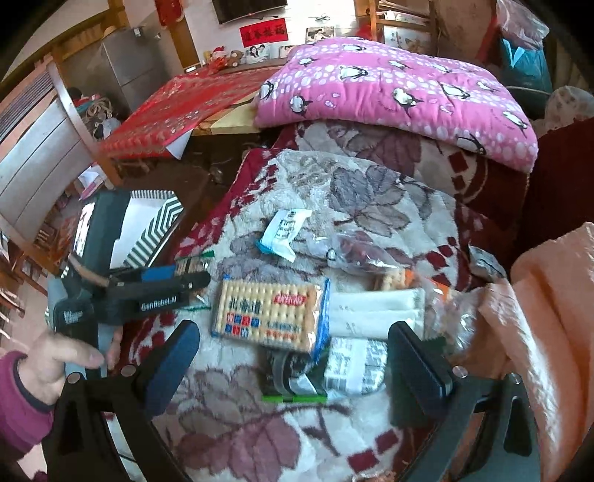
Is the spot at (194, 273) or is the spot at (262, 230) the farther one from the camera? -> The spot at (262, 230) is the more distant one.
The spot at (480, 274) — depth (centimeters)? -> About 22.2 cm from the camera.
how far is it the spot at (262, 230) to the spot at (194, 273)
Report lengths in centimeters. -> Roughly 11.2 cm.
Tell me the distance from the viewpoint to the spot at (380, 328). Report lengths in centimeters. -> Maybe 17.6 cm.
